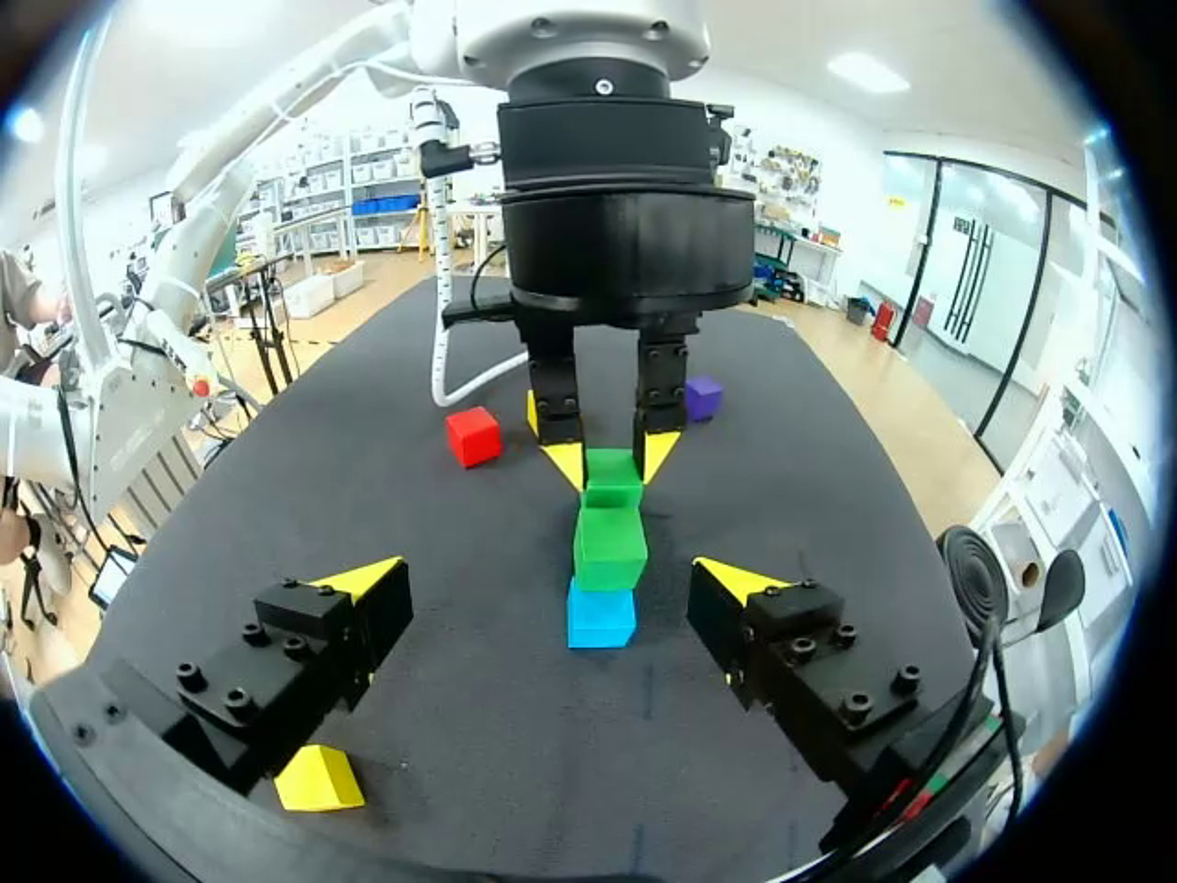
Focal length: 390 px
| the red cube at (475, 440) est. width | 4 centimeters. |
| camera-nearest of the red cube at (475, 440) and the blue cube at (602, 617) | The blue cube. |
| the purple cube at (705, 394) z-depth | 34 centimeters. |
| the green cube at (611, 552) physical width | 3 centimeters. |
